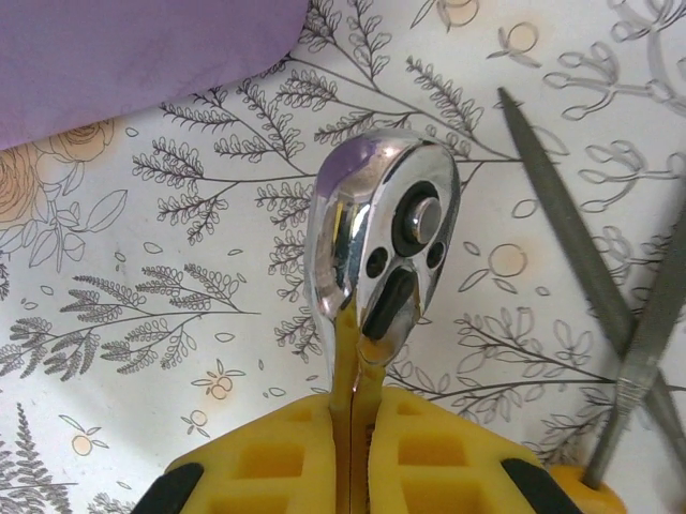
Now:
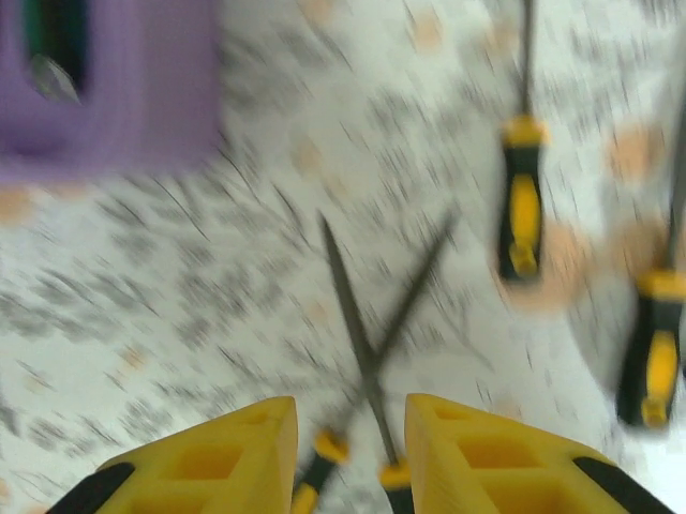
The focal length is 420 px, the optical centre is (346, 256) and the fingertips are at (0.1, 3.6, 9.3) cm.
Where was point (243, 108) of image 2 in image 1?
out of view
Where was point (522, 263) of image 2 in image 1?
out of view
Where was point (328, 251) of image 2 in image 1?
[516, 146]
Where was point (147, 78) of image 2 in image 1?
out of view
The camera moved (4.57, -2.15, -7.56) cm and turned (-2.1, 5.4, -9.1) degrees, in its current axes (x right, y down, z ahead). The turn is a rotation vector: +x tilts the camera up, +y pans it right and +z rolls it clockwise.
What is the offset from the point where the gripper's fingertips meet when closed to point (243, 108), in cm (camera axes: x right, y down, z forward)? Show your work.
Same point in image 1: out of view, so can't triangulate
Depth ≈ 18.2 cm
Right of the camera = (x - centre x) × depth / focal length = (243 - 346) × 18.2 / 420 = -4.5 cm
Down from the camera = (y - centre y) × depth / focal length = (108 - 256) × 18.2 / 420 = -6.4 cm
From the fingertips = (right, down, depth) - fingertips = (-4.5, -6.4, 18.2) - (0.1, 3.6, 9.3) = (-4.6, -10.0, 8.9) cm
Between the fingers? no
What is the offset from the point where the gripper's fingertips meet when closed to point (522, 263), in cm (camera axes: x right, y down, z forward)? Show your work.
Same point in image 1: out of view, so can't triangulate
Depth ≈ 15.4 cm
Right of the camera = (x - centre x) × depth / focal length = (522 - 346) × 15.4 / 420 = 6.5 cm
Down from the camera = (y - centre y) × depth / focal length = (263 - 256) × 15.4 / 420 = 0.3 cm
From the fingertips = (right, down, depth) - fingertips = (6.5, 0.3, 15.4) - (0.1, 3.6, 9.3) = (6.4, -3.3, 6.1) cm
Between the fingers? no
